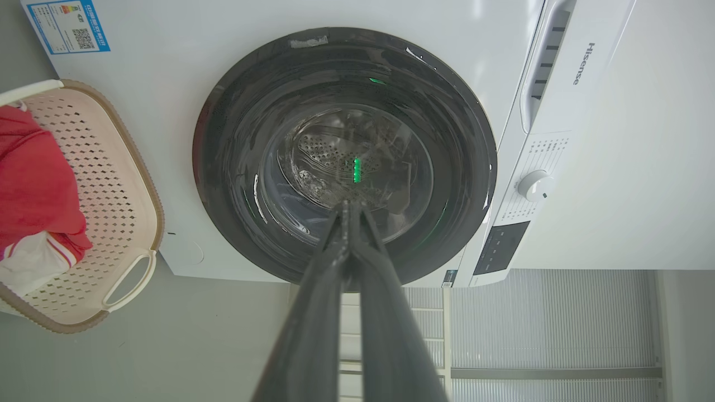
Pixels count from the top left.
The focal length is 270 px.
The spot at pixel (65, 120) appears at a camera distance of 15.6 inches.
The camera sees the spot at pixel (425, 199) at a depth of 19.5 inches.
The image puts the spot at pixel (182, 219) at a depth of 22.9 inches.
